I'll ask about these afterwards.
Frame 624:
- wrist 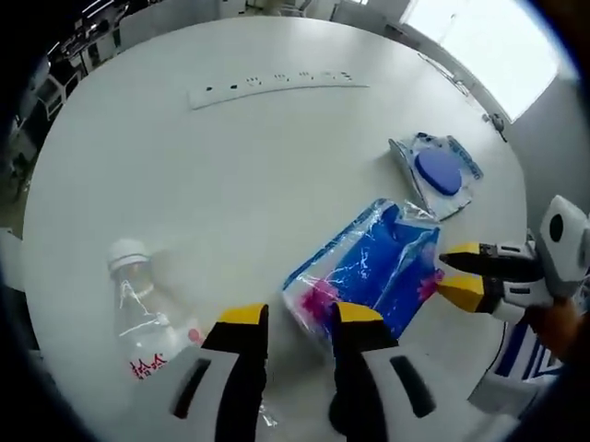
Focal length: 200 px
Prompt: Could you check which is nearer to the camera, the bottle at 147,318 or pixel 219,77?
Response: the bottle at 147,318

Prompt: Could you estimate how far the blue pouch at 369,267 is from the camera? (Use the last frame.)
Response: 135mm

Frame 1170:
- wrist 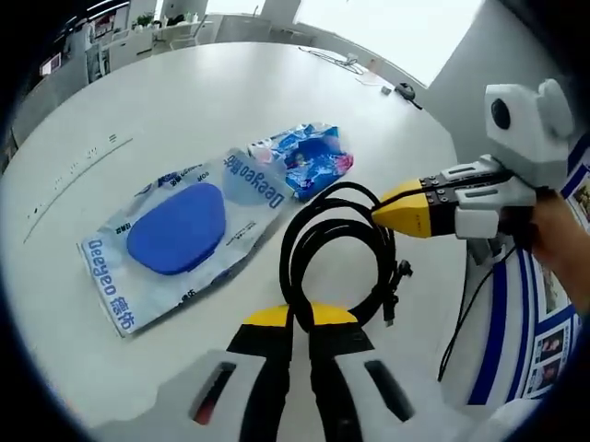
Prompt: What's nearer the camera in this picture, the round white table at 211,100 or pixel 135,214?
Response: pixel 135,214

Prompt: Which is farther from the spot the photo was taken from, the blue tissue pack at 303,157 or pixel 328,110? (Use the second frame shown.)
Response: pixel 328,110

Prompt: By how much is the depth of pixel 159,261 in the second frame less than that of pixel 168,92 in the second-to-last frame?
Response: 53mm

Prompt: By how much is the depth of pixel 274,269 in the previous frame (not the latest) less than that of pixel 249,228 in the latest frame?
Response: 31mm

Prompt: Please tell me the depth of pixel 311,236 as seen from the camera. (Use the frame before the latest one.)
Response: 155mm

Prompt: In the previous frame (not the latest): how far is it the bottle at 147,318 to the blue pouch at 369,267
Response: 148mm

